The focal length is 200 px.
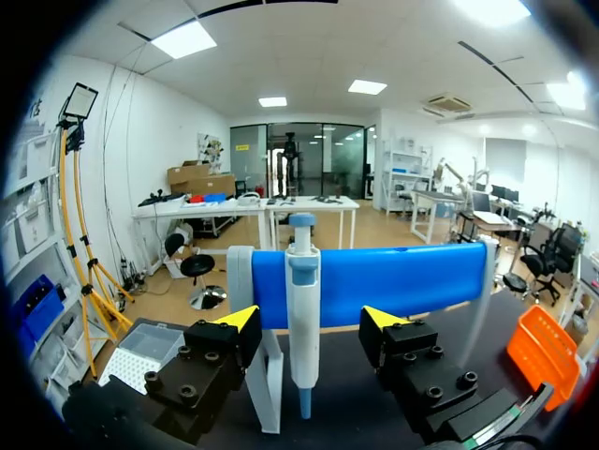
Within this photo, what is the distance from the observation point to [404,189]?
4103 mm

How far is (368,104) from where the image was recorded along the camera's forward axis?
3767mm

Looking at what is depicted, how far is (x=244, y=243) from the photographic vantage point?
2.785 metres

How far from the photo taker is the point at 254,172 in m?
5.458

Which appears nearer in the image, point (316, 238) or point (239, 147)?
point (316, 238)

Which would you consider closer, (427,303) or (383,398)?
(427,303)

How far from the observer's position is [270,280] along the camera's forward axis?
0.157 m

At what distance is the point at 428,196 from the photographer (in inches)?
99.80

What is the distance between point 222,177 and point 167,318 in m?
2.276

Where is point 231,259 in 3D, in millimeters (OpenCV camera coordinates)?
(-63, 20, 151)

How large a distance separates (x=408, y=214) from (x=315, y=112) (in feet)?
12.093

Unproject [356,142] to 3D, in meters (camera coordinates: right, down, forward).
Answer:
(1.358, -2.705, 5.256)

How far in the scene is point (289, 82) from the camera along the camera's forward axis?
110.06 inches

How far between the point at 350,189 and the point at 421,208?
231.4 centimetres

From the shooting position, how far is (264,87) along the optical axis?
9.590 feet

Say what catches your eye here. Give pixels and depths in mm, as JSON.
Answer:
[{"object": "pipette", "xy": [301, 352], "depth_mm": 132}, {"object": "blue stand", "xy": [412, 276], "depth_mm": 164}]

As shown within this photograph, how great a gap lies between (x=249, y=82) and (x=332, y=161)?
3389mm

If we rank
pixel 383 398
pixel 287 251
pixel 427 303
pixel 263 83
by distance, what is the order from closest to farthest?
pixel 287 251, pixel 427 303, pixel 383 398, pixel 263 83
